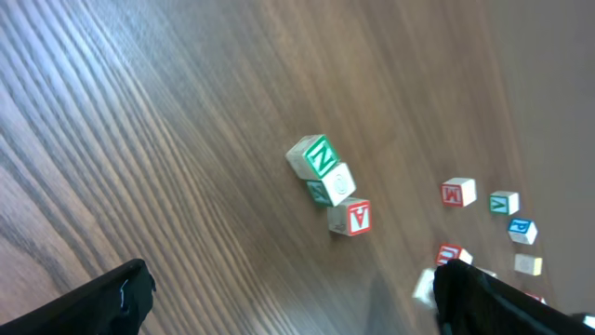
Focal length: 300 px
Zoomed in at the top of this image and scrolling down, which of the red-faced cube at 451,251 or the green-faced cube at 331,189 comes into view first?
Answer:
the green-faced cube
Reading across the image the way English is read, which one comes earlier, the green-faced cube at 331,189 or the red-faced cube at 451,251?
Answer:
the green-faced cube
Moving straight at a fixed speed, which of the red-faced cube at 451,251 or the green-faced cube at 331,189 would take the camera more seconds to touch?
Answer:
the red-faced cube
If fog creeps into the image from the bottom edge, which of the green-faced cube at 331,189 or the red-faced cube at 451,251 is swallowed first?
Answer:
the red-faced cube
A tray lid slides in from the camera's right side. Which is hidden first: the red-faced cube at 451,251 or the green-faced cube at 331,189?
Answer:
the red-faced cube
